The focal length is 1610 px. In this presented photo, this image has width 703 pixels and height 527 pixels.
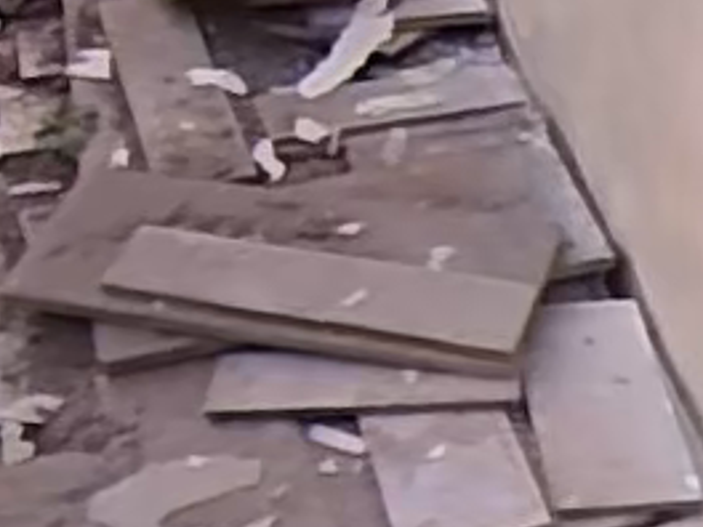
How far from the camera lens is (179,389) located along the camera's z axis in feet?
3.40

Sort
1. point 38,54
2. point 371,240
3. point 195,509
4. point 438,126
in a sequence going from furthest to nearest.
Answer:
point 38,54 > point 438,126 > point 371,240 > point 195,509

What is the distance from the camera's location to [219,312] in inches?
41.51

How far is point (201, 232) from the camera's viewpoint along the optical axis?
1.12 meters

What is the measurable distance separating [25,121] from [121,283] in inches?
11.45

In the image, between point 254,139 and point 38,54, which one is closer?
point 254,139

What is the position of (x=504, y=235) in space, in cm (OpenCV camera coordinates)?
(10.4, -1.9, 109.5)

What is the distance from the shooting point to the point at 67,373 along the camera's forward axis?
106.1 centimetres

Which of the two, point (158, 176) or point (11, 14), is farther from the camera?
point (11, 14)

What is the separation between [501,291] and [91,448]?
27.9 centimetres

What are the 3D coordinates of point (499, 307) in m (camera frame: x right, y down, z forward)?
(0.094, 0.028, 1.023)

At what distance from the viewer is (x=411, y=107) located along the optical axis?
1.27m

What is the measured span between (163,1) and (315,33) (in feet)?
0.43

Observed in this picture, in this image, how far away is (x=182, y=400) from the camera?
1.03 metres

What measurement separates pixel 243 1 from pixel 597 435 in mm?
588

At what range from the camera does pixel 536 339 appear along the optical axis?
3.377ft

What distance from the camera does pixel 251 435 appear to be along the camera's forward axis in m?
1.00

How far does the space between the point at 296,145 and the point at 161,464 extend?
334 mm

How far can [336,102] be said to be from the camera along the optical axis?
4.220 ft

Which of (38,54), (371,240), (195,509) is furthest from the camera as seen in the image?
(38,54)

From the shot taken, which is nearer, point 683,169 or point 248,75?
point 683,169

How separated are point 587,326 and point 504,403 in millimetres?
95

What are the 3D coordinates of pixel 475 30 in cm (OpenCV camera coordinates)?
(10.4, -19.4, 136.0)
